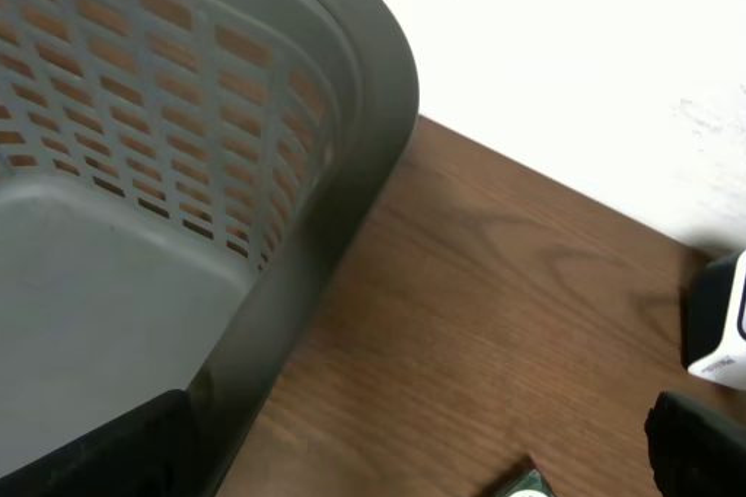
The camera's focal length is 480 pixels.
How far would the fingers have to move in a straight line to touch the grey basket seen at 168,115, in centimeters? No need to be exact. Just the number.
24
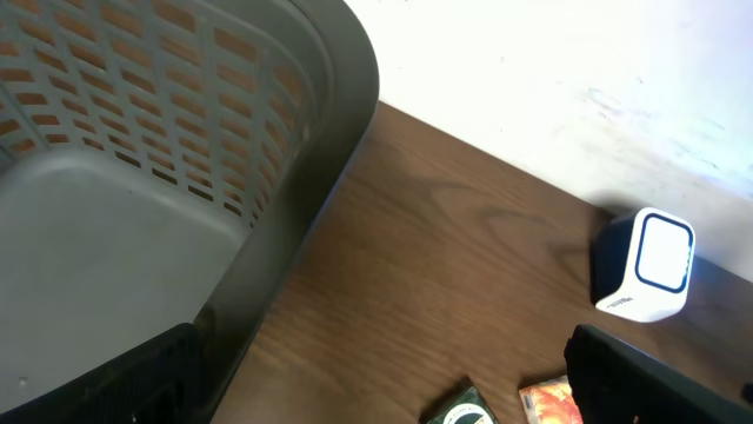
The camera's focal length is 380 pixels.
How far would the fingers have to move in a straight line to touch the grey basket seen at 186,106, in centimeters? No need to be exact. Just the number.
23
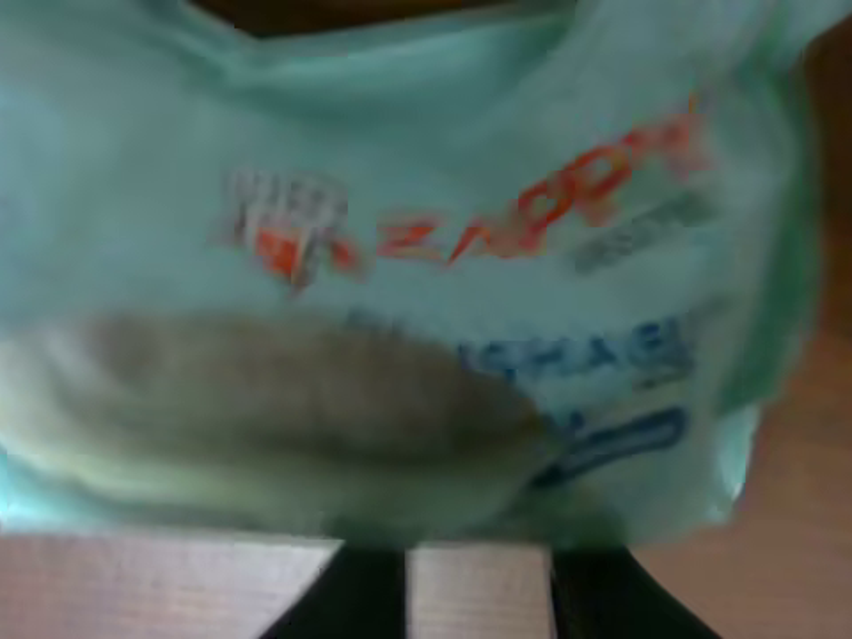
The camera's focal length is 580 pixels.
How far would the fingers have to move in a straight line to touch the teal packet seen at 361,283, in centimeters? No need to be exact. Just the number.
5
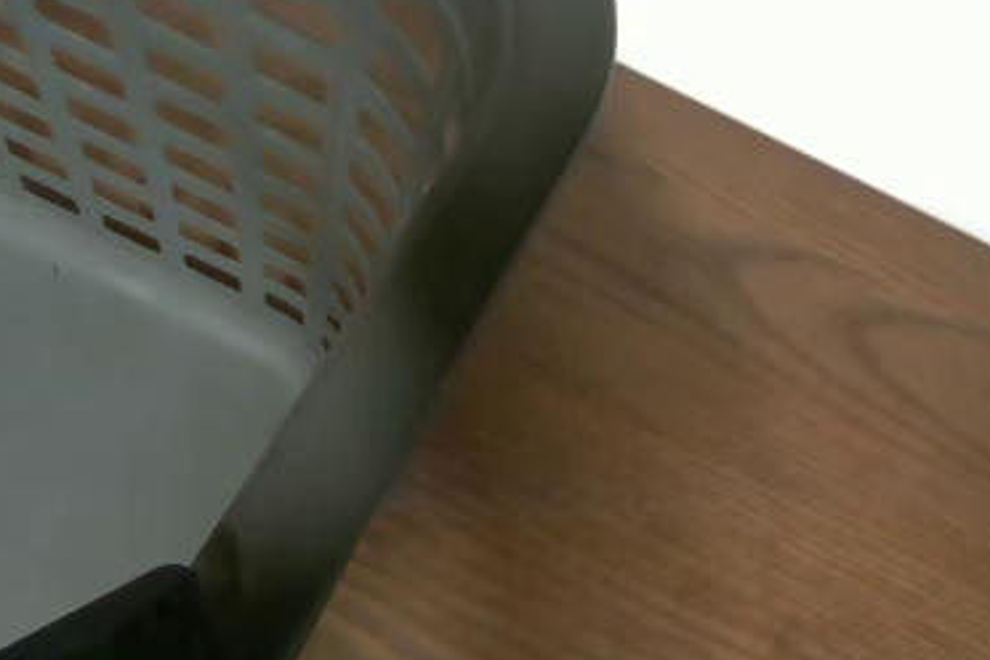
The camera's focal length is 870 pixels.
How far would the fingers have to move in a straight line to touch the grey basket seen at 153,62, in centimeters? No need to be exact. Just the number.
23
